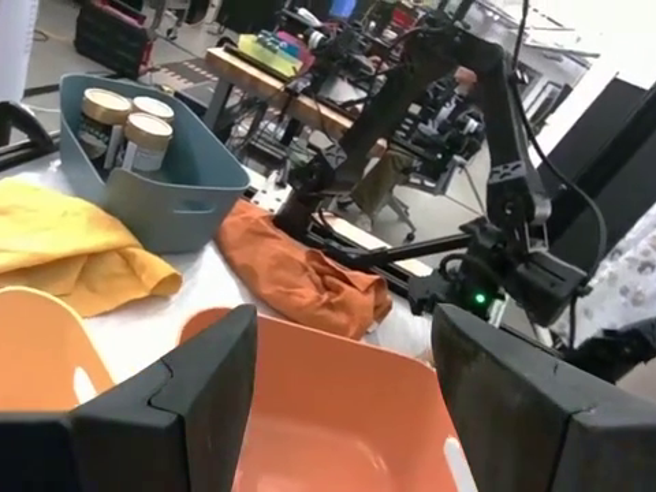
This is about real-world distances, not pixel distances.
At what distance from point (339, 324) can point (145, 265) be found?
0.839 ft

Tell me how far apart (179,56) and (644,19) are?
4.461m

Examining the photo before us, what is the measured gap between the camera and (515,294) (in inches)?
20.91

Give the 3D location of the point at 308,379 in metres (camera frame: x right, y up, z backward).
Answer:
(-0.020, -0.132, -0.438)

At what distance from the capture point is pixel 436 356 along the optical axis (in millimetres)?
103

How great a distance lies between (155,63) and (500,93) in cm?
436.3

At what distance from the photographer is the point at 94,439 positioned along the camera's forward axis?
1.42 inches

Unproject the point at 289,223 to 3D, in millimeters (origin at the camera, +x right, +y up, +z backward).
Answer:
(-68, 39, -762)

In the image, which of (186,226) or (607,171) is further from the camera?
(607,171)

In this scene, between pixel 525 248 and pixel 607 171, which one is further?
pixel 607 171

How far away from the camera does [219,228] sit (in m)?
0.664

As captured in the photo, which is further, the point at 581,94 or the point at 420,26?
the point at 581,94

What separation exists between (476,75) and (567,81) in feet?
15.495

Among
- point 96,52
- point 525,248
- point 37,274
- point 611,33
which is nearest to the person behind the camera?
point 37,274

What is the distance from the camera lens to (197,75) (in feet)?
14.752

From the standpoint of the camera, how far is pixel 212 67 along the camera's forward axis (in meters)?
1.766

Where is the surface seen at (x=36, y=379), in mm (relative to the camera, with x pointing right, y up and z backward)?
(-213, -97, -310)

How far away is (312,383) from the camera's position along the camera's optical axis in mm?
441

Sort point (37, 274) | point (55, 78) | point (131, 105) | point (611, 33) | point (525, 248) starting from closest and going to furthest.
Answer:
point (37, 274) < point (525, 248) < point (131, 105) < point (55, 78) < point (611, 33)

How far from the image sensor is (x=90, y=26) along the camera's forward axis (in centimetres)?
350.1

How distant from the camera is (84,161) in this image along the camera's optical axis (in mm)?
537

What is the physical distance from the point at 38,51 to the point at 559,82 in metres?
4.696

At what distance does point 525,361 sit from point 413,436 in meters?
0.419
